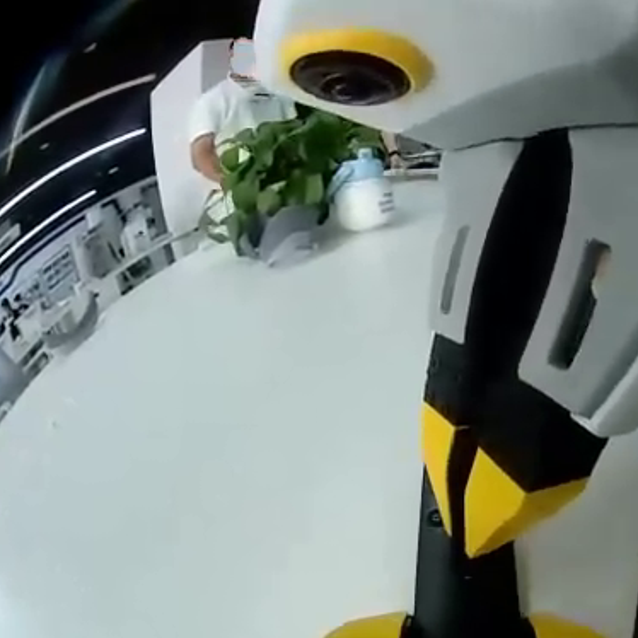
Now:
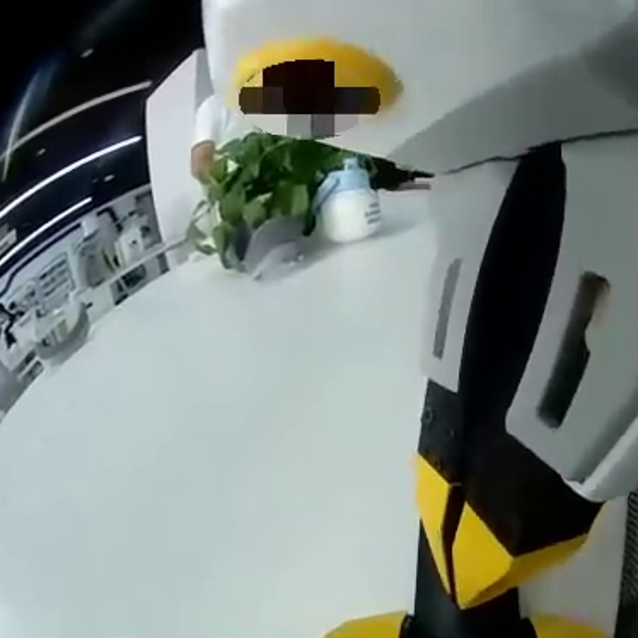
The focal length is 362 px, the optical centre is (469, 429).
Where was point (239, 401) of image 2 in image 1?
[256, 384]
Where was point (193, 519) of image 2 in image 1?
[209, 498]
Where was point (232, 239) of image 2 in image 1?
[246, 227]
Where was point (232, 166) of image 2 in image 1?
[245, 155]
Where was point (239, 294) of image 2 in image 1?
[252, 281]
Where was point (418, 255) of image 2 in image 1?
[432, 245]
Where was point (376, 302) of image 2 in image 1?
[391, 290]
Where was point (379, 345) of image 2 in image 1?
[395, 331]
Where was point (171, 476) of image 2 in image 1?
[186, 457]
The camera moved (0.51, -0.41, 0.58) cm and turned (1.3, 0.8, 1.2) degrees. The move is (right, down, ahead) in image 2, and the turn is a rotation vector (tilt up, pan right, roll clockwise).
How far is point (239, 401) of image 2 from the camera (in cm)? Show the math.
In image 1: (256, 384)
Lens distortion: too large to triangulate
Depth ≈ 20.3 cm
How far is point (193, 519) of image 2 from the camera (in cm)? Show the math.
In image 1: (209, 498)
Lens distortion: too large to triangulate
Depth ≈ 14.3 cm
